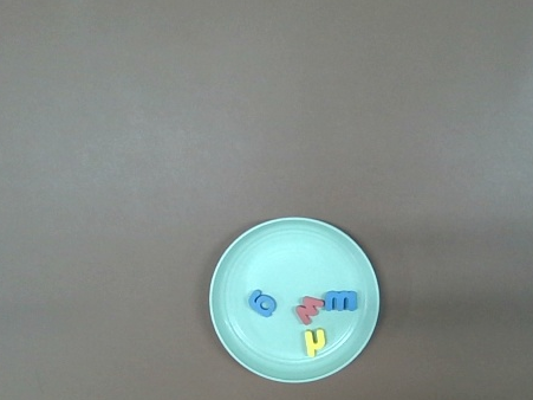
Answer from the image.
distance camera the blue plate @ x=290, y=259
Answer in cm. 55.2 cm
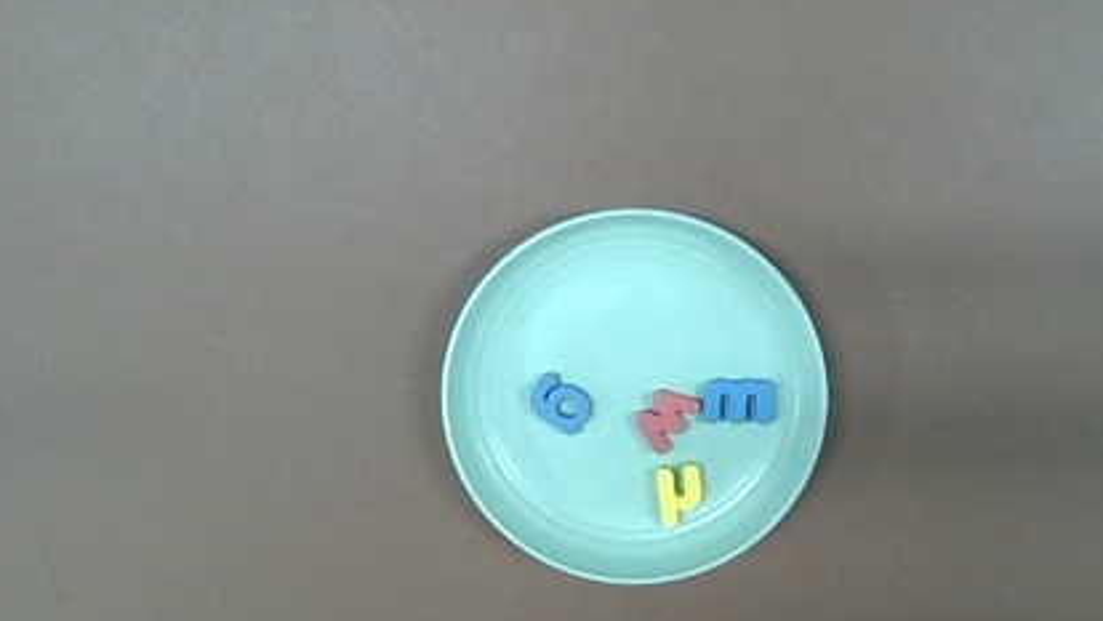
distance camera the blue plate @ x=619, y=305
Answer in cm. 54.7 cm
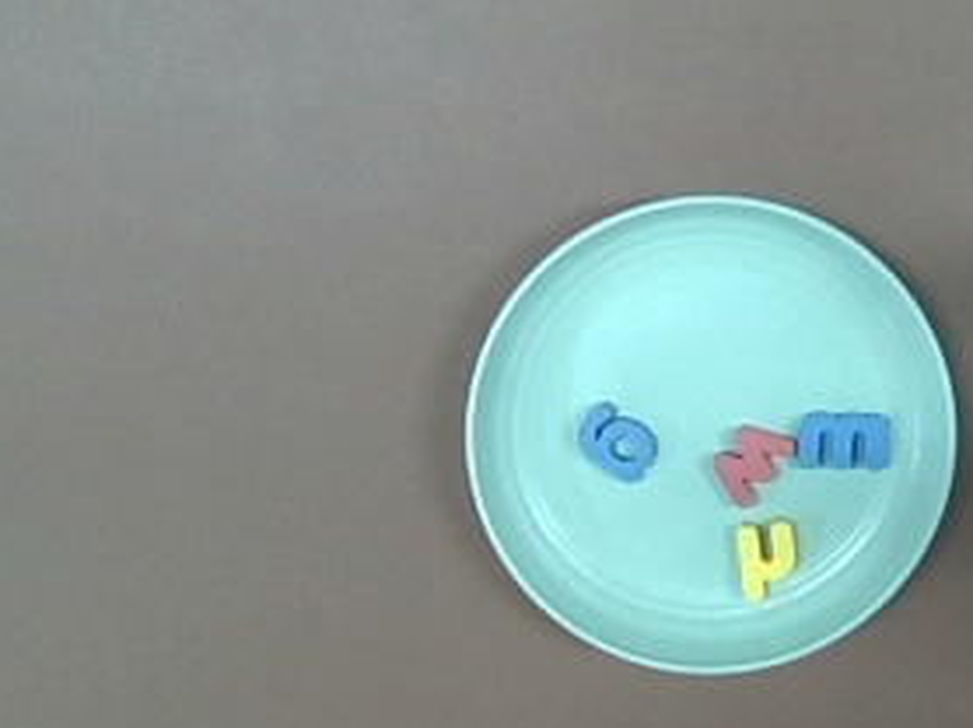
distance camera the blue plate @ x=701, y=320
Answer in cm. 56.7 cm
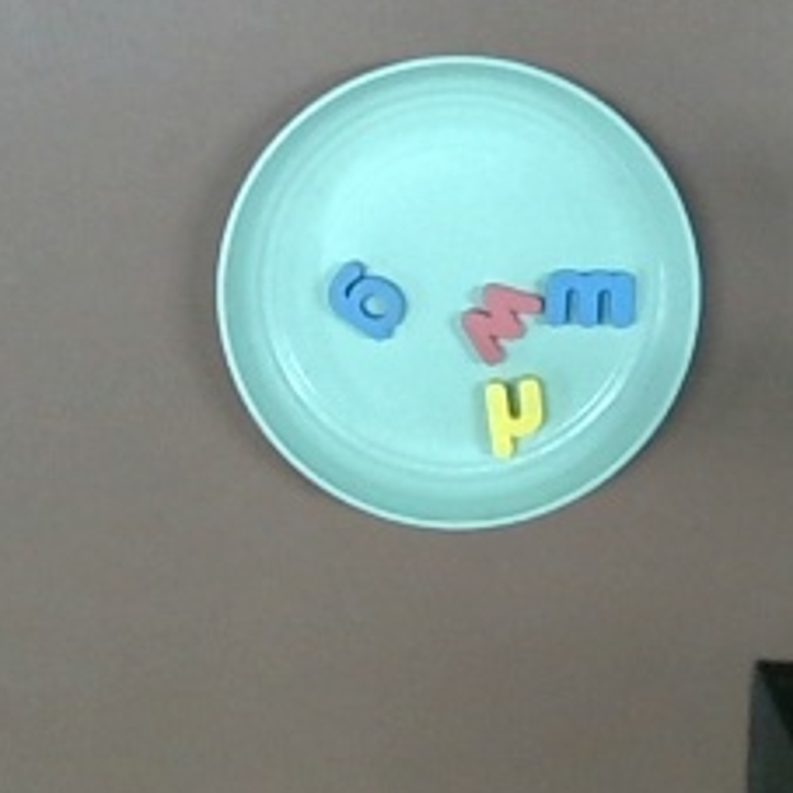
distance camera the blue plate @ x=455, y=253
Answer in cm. 57.9 cm
